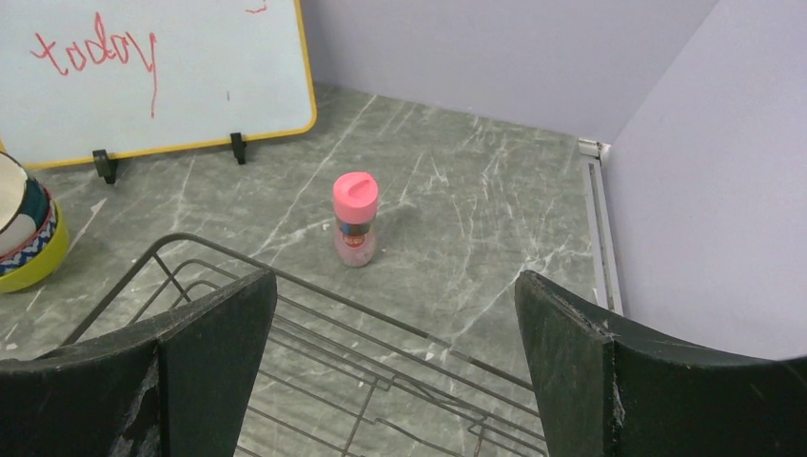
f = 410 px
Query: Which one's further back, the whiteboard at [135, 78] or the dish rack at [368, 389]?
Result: The whiteboard is further.
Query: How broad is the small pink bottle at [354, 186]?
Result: About 36 mm.
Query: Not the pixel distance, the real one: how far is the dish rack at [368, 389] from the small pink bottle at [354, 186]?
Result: Just about 200 mm.
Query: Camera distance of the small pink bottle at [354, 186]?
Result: 375 mm from the camera.
